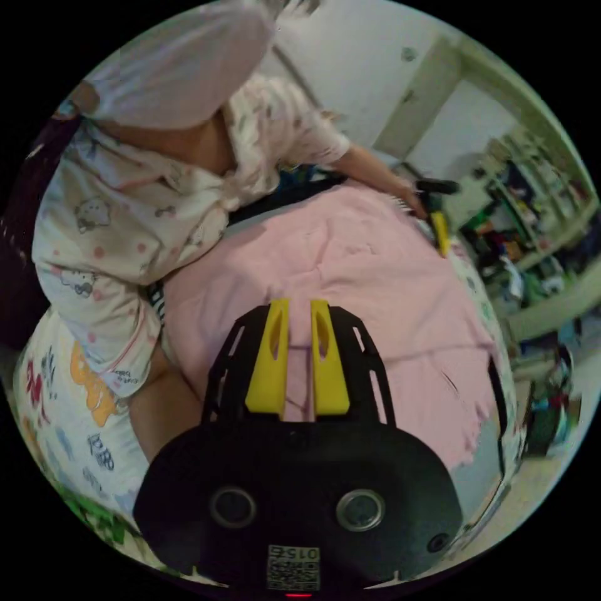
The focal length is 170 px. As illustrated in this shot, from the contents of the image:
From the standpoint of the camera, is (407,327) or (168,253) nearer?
(168,253)

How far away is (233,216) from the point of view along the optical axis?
36.3 cm

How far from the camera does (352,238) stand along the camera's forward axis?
0.392 m

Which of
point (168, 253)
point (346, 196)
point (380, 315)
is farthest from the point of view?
point (346, 196)

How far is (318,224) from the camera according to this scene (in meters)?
0.393

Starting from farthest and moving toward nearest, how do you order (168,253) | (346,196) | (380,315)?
(346,196) > (380,315) > (168,253)

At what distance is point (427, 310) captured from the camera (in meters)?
0.376

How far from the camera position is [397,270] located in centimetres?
38.6

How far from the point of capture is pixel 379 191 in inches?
20.31

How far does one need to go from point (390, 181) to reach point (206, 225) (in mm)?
555

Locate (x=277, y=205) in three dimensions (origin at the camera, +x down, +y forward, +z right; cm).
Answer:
(-24.6, 40.3, -5.7)

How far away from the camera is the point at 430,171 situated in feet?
6.828

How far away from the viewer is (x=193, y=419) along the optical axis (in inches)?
8.55

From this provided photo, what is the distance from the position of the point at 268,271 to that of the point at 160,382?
0.270 metres

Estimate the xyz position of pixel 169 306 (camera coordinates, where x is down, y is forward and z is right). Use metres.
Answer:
(0.006, 0.274, -0.242)

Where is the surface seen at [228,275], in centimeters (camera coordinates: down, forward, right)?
(-5.1, 30.5, -13.2)

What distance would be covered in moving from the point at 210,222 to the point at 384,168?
1.748 feet

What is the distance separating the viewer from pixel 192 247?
0.275 metres

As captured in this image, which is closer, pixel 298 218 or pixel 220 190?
pixel 220 190

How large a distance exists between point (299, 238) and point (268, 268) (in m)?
0.101

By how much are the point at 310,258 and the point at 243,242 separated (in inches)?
5.58

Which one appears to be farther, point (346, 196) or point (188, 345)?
point (346, 196)

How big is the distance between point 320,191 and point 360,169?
153 millimetres
